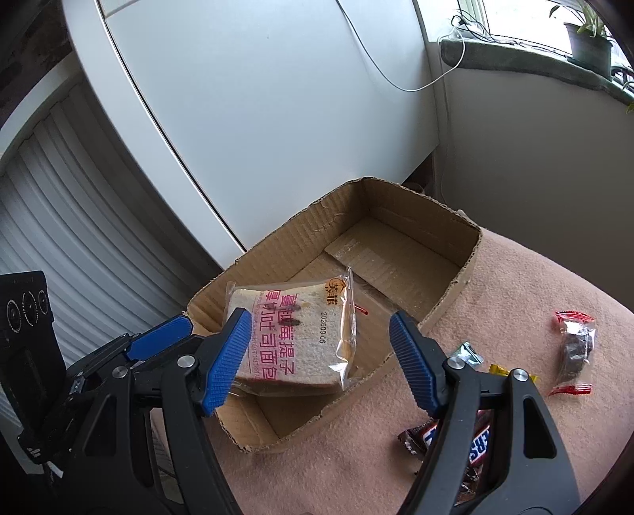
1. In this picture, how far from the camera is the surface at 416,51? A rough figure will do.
Around 396 mm.
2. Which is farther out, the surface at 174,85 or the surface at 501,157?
Looks like the surface at 501,157.
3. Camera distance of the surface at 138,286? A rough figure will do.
The surface at 138,286 sits about 351 mm away.
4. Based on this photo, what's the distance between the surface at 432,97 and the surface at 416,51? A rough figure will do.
Around 146 mm.
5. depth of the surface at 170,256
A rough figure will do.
I'd estimate 376 mm.
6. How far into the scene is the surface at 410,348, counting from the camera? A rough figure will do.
86 mm, roughly.
